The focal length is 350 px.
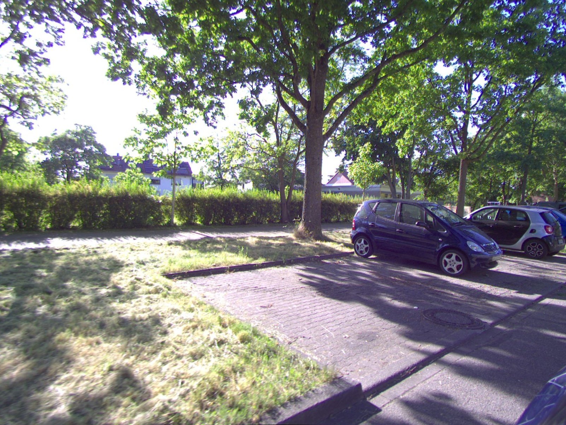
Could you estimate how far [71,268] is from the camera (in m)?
6.33

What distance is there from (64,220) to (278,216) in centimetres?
1105

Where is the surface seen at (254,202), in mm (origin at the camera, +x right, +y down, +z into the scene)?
(-1586, -520, 19407)

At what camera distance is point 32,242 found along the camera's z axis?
1049cm

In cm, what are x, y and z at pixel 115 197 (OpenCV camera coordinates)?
(-716, -64, 1494)

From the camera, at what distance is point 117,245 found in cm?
976

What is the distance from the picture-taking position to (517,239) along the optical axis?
437 inches

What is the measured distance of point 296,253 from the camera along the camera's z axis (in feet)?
29.8

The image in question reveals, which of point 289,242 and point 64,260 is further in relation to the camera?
point 289,242

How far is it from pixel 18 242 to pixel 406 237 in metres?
11.0

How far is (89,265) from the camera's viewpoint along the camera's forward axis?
6.67 meters

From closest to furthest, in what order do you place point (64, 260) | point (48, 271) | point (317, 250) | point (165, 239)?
point (48, 271), point (64, 260), point (317, 250), point (165, 239)

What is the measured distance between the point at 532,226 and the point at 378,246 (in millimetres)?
5403

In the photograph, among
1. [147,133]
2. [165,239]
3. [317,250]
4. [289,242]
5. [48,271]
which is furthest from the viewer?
[147,133]

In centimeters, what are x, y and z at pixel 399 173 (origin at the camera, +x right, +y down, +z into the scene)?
(1203, -387, 3646)

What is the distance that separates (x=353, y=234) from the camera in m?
9.80

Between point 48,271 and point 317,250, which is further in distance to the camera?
point 317,250

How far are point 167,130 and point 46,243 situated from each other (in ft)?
25.7

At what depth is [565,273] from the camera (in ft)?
27.6

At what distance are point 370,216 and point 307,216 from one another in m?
3.22

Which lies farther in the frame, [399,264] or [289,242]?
[289,242]

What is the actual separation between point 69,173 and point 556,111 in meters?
51.1

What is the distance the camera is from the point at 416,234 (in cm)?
841
